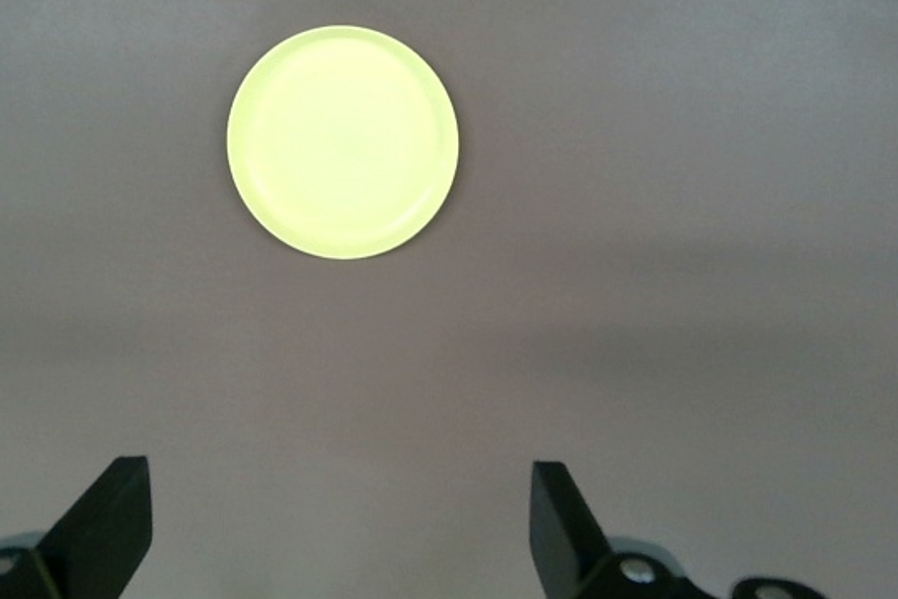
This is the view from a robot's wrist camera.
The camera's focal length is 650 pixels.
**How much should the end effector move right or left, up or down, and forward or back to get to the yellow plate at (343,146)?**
left 0.9 inches, up 3.7 inches and forward 14.7 inches

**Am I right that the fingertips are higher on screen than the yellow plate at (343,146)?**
no

